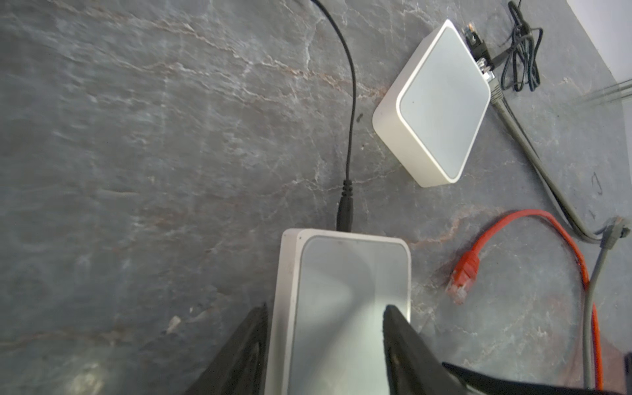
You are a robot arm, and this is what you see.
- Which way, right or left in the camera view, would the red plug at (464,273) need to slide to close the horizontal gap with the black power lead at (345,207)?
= left
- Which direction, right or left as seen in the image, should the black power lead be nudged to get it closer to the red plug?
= right
